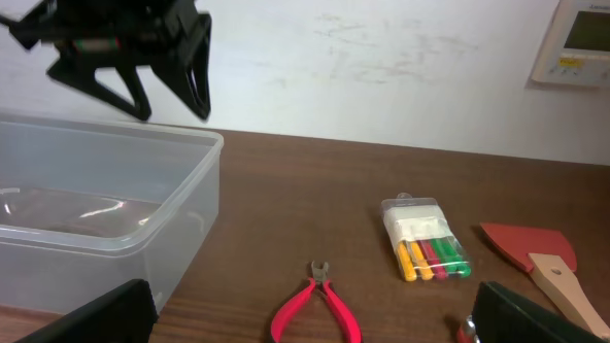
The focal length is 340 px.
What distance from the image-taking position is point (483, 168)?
572 mm

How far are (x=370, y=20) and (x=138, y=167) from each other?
41.2 centimetres

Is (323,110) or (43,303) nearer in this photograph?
(43,303)

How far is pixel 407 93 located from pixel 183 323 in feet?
1.639

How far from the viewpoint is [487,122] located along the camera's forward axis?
60.5 cm

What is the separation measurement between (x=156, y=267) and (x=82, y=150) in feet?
0.719

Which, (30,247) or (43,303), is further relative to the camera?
(43,303)

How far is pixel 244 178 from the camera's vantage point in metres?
0.485

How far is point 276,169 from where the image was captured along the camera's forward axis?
1.686 ft

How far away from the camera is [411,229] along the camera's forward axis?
35.1 centimetres

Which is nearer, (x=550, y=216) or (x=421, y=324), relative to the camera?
(x=421, y=324)

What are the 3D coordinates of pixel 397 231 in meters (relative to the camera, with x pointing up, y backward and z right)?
(-0.064, -0.355, 0.099)

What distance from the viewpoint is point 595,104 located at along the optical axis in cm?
57.6

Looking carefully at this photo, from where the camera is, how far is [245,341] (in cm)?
26.3

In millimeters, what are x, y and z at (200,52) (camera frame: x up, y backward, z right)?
(90, -252, -78)

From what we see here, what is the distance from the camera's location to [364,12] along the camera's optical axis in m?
0.535

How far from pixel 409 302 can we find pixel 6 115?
1.544 ft

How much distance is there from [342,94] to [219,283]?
40.3 centimetres

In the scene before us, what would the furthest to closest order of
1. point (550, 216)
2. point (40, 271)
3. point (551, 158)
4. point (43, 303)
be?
point (551, 158) > point (550, 216) > point (43, 303) > point (40, 271)

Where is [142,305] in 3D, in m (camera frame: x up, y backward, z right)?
(-0.036, -0.090, -0.044)

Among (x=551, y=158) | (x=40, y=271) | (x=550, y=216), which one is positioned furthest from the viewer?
(x=551, y=158)

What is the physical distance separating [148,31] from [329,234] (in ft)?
0.900

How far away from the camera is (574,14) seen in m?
0.502
